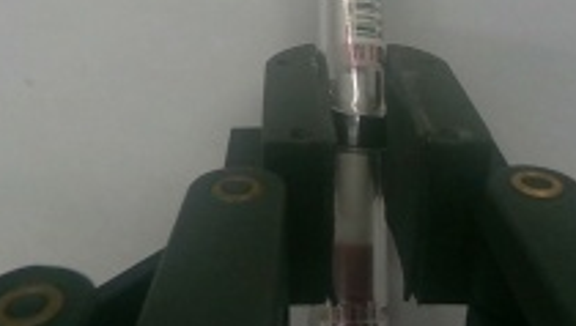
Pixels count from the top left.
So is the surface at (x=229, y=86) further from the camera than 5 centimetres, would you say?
yes

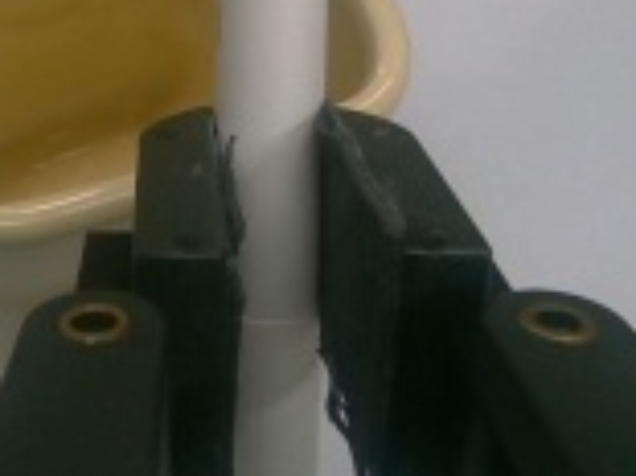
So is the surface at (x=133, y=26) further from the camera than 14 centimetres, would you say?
yes

